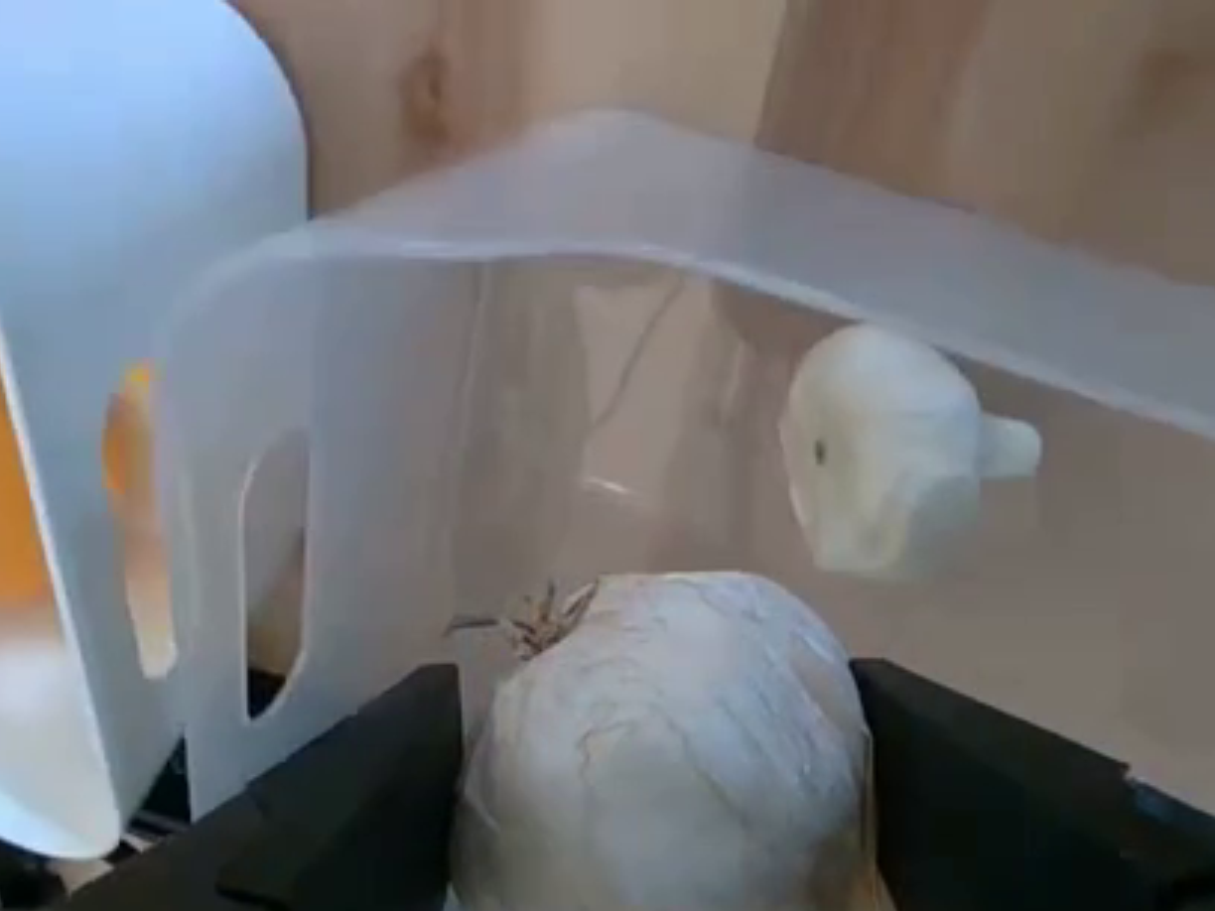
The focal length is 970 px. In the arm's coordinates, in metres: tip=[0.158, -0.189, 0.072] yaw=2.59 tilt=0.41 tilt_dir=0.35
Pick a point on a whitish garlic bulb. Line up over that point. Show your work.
Whitish garlic bulb: pixel (668, 781)
Where the gripper would land: (644, 714)
Error right in the picture ≈ 0.006 m
Error up in the picture ≈ 0.013 m (measured parallel to the ground, though from here the point appears below the landing spot)
Picture right, in the arm's axes = (cos(yaw), sin(yaw)) = (cos(2.59), sin(2.59)) = (-0.852, 0.524)
Picture up, in the arm's axes = (-sin(yaw), cos(yaw)) = (-0.524, -0.852)
Move = error right · picture right + error up · picture up = 0.006 · (-0.852, 0.524) + 0.013 · (-0.524, -0.852) = (-0.012, -0.008) m
Target = tip + move = (0.158, -0.189) + (-0.012, -0.008) = (0.146, -0.197) m
Distance to move = √((-0.012)² + (-0.008)²) = 0.014 m
Lined up before the move (within 0.02 m)? 0.014 < 0.02, so yes
